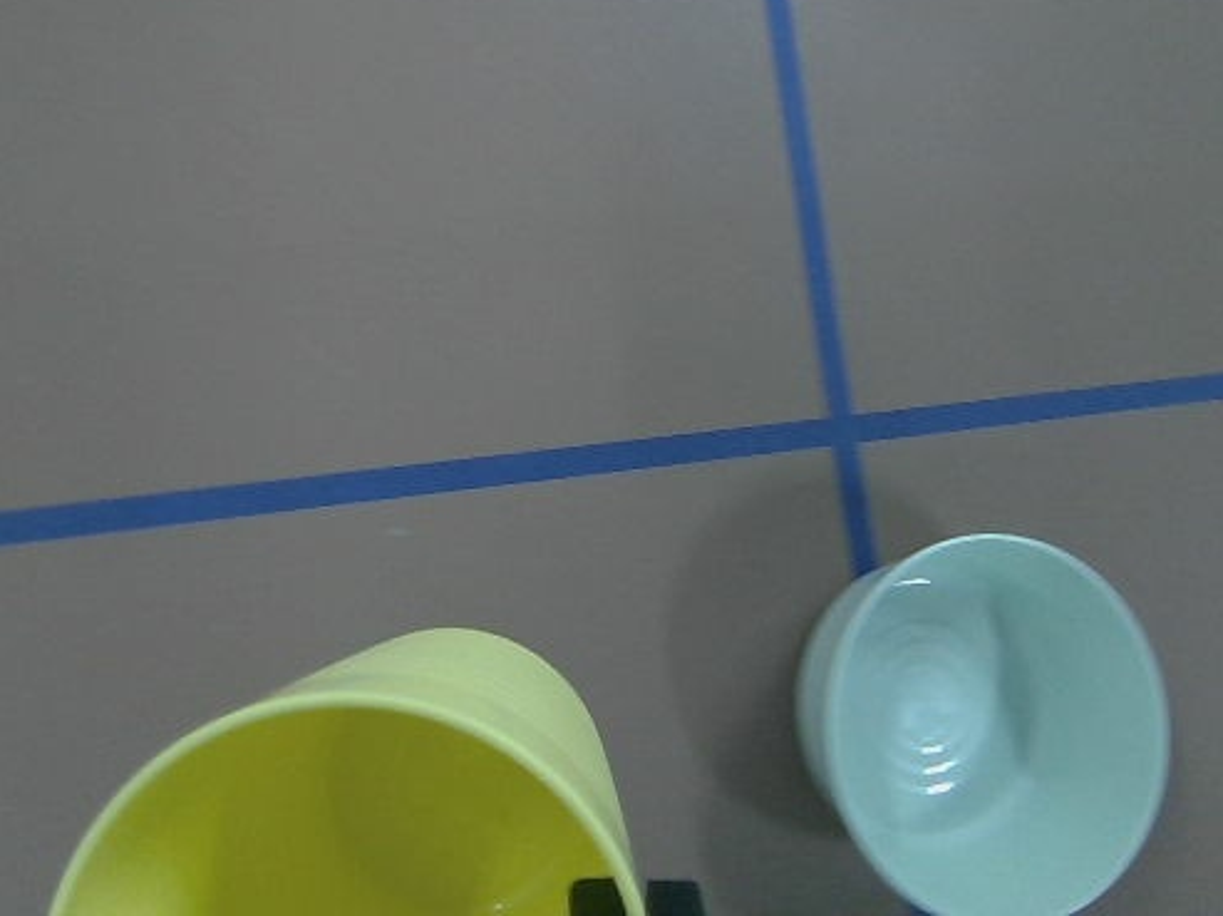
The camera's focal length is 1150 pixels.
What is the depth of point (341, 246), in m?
0.396
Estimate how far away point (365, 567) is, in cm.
38.1
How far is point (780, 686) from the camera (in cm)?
40.4
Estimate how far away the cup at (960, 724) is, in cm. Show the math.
Actual size: about 12.2 cm
Edge pixels: (797, 724), (1169, 724)
Size in pixels = 1169 - 797 = 372 px
Depth = focal length * actual size / size in pixels = 1150 * 12.2 / 372 = 37.7 cm
